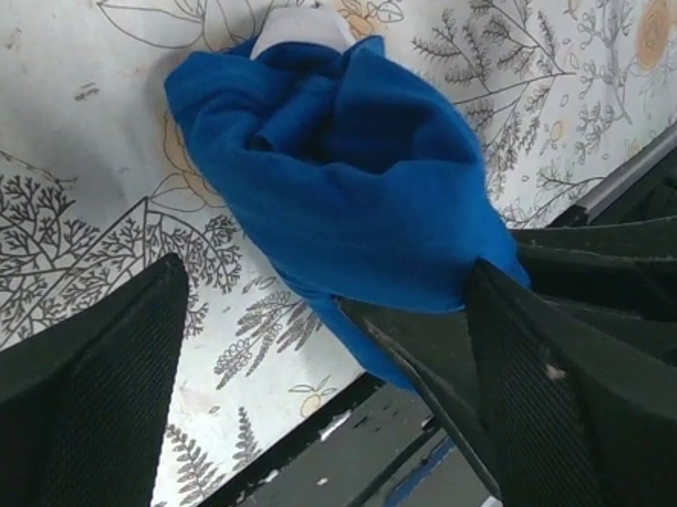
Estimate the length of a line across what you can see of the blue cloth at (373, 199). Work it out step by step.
Actual span ≈ 8.0 cm
Edge pixels: (238, 46), (461, 298)
Apparent span = √((461 - 238)² + (298 - 46)²) = 337 px
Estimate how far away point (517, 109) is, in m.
0.262
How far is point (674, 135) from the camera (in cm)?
38.9
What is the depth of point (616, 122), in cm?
33.2
